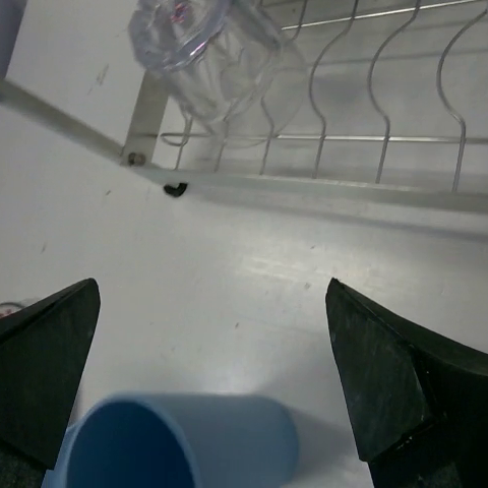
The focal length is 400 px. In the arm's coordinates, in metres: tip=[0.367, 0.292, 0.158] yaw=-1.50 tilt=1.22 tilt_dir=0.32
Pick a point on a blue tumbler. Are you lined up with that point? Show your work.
Blue tumbler: pixel (138, 439)
Spot straight below the gripper: (341, 319)
Error right in the image: about -0.088 m
Error up in the image: about -0.069 m
Image right, in the arm's axes = (cos(yaw), sin(yaw)) = (cos(-1.50), sin(-1.50)) = (0.071, -0.997)
Image up, in the arm's axes = (-sin(yaw), cos(yaw)) = (0.997, 0.071)
Move = error right * image right + error up * image up = -0.088 * (0.071, -0.997) + (-0.069) * (0.997, 0.071) = (-0.075, 0.083) m
New position = tip + move = (0.367, 0.292) + (-0.075, 0.083) = (0.292, 0.375) m
Distance to move = sqrt((-0.075)^2 + 0.083^2) = 0.112 m
Lined up (within 0.02 m)? 0.112 >= 0.02, so no
